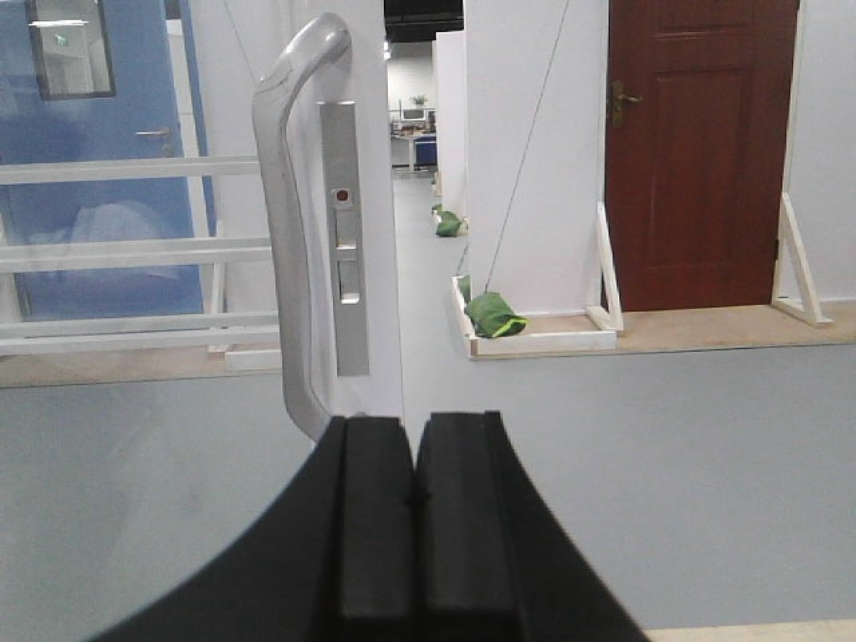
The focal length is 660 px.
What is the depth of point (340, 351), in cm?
52.5
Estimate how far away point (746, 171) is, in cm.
299.1
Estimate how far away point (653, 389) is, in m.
2.392
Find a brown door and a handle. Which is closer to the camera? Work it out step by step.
Brown door: at (696, 147), depth: about 296.3 cm
Handle: at (285, 226), depth: about 47.0 cm
Depths: 47.0 < 296.3
Closer: handle
